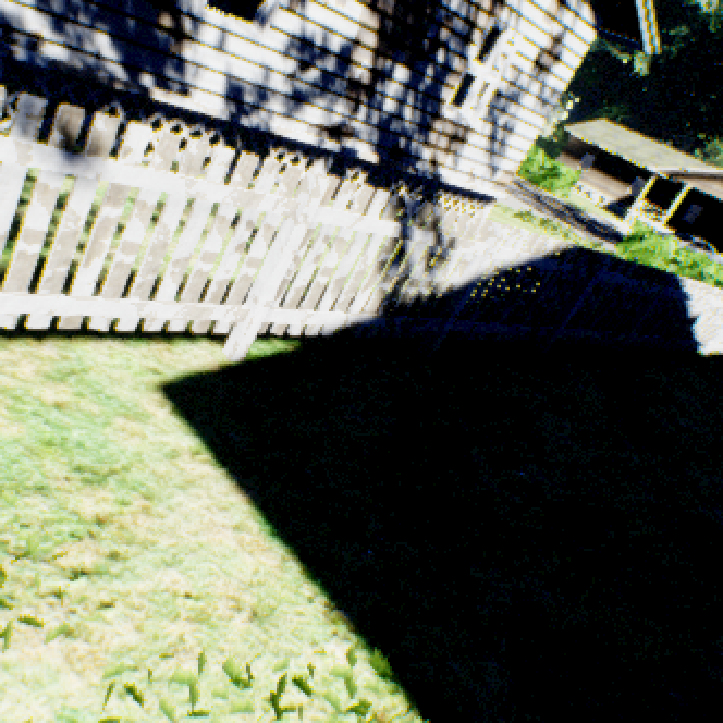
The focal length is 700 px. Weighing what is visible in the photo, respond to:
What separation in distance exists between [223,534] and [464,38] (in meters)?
9.45

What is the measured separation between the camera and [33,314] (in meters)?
3.54

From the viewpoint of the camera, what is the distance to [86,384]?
12.3ft

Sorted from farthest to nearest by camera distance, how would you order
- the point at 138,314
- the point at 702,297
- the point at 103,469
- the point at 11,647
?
1. the point at 702,297
2. the point at 138,314
3. the point at 103,469
4. the point at 11,647

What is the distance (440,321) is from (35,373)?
12.8 ft

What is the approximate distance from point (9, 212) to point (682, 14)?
82.9 meters

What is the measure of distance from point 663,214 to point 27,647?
6599 cm

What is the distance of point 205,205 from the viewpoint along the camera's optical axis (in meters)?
3.91

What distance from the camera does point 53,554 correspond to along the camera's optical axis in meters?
2.72

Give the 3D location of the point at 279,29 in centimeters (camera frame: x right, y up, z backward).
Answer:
(-101, 404, -813)

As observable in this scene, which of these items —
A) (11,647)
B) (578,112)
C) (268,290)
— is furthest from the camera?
(578,112)

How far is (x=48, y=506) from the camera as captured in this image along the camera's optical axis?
9.56ft

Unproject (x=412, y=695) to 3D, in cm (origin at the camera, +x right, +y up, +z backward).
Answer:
(19, -138, -307)

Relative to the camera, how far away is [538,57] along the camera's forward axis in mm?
12112

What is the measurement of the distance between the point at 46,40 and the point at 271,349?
4.03 metres

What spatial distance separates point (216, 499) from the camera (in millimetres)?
3496

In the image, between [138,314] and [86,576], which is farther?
[138,314]

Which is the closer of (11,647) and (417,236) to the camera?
(11,647)

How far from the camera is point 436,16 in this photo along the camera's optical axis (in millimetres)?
9833

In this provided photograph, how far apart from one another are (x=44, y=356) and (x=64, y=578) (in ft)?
5.17

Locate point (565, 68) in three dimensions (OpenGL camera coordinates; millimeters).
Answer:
(3574, 5317, -12865)

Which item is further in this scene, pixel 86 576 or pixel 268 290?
pixel 268 290

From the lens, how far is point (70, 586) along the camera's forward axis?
264 centimetres
